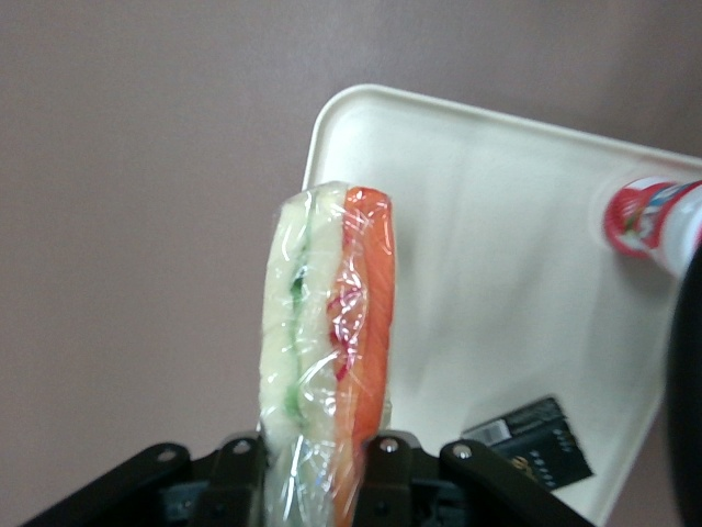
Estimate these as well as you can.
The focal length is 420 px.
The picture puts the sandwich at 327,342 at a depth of 0.133 m.
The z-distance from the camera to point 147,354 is 0.322 m.
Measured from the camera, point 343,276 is 0.142 m away.
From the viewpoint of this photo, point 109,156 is 0.288 m away.
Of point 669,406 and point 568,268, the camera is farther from point 568,268.
